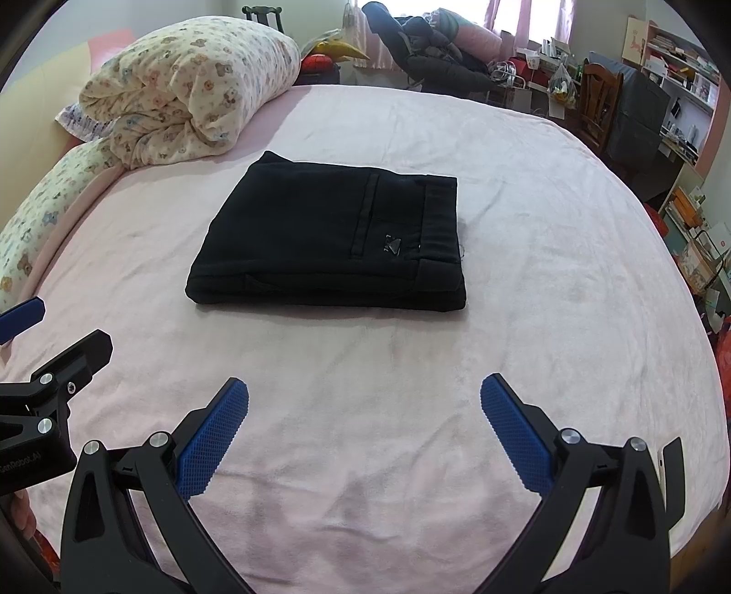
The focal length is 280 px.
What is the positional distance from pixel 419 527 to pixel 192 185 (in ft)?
1.956

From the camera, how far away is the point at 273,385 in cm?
23.5

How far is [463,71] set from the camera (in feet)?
3.202

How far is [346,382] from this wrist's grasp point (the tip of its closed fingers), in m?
0.119

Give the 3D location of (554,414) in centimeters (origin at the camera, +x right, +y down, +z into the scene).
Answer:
(19.1, 11.7, 21.7)

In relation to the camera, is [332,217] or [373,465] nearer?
[373,465]

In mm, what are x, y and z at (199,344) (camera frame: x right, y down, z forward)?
(-168, 48, 252)

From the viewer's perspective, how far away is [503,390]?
94 mm

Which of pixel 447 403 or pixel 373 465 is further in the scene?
pixel 447 403

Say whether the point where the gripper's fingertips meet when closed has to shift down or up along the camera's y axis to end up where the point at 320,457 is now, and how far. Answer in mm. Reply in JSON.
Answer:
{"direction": "down", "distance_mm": 93}

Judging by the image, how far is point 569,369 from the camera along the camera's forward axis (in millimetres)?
245

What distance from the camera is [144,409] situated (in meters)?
0.203

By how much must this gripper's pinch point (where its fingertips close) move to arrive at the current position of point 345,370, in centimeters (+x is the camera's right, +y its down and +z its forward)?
(-1.8, 2.9, 11.9)

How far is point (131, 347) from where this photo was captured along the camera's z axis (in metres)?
0.241

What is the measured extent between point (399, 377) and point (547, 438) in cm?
18.5

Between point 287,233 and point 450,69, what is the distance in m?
1.325

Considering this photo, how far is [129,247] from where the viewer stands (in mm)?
333

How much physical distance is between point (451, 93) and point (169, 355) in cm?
152.5

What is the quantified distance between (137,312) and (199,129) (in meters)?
0.403

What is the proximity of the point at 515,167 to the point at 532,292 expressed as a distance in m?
0.360

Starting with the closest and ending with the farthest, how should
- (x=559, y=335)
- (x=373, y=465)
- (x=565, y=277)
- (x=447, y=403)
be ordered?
1. (x=373, y=465)
2. (x=447, y=403)
3. (x=559, y=335)
4. (x=565, y=277)

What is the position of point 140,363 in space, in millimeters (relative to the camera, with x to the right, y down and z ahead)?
(-243, 72, 231)

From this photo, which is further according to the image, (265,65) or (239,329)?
(265,65)

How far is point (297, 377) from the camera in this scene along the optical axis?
0.241m

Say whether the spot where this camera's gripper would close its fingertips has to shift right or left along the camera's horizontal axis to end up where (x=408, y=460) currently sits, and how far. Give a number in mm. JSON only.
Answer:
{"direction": "right", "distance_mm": 35}

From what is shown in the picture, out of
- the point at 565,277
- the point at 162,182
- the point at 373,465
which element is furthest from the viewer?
the point at 162,182

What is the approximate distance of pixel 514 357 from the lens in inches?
10.11
